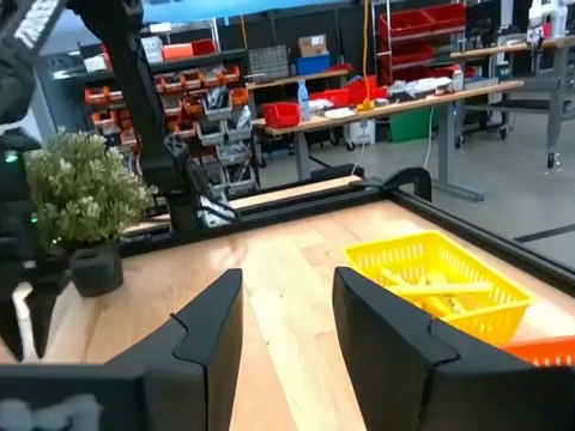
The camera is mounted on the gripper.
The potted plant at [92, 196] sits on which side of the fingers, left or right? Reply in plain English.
Horizontally, the potted plant at [92, 196] is offset from the gripper to the left.

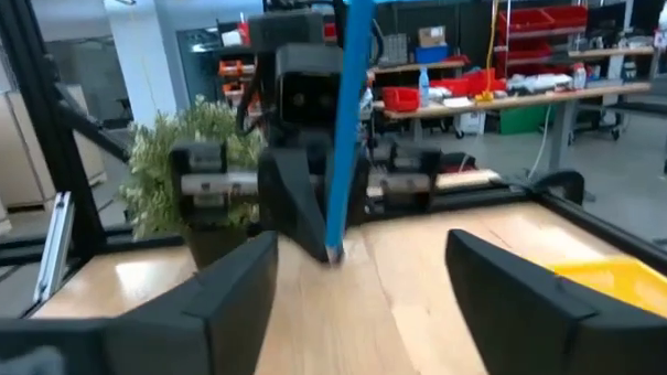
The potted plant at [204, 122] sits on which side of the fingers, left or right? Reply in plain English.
Horizontally, the potted plant at [204, 122] is offset from the gripper to the left.

